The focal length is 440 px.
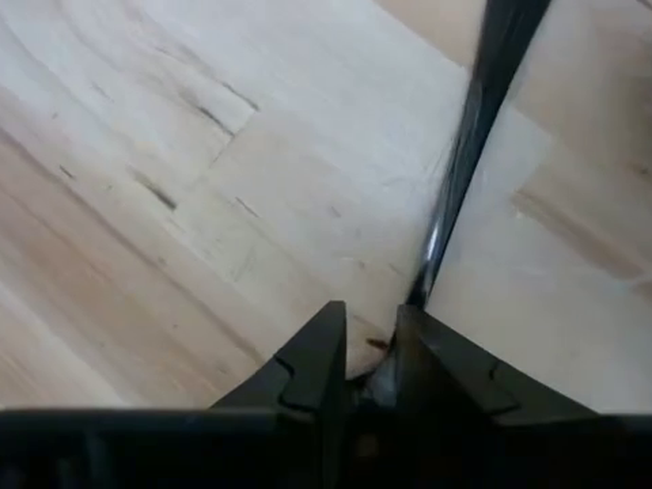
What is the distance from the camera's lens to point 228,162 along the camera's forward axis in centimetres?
12.7

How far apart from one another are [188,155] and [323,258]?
50 millimetres

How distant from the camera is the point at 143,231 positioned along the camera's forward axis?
128 millimetres

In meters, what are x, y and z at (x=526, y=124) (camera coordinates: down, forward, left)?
(-0.033, 0.120, -0.055)

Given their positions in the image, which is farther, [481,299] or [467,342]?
[481,299]

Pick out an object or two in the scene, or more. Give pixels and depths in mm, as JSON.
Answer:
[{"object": "black utensil", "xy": [467, 136], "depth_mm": 121}]

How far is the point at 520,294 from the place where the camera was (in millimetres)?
118

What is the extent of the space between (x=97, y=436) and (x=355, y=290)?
91mm

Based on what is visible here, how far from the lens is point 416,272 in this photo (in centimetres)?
12.0

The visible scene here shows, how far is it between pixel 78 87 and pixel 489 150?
0.400ft

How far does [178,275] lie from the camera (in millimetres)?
127

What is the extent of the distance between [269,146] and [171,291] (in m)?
0.050

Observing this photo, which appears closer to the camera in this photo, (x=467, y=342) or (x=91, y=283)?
(x=467, y=342)

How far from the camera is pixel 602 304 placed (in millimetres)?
115

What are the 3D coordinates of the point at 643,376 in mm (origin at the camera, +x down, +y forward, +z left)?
(35, 113, -83)

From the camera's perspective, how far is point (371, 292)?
12.1 cm

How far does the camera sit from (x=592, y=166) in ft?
0.386
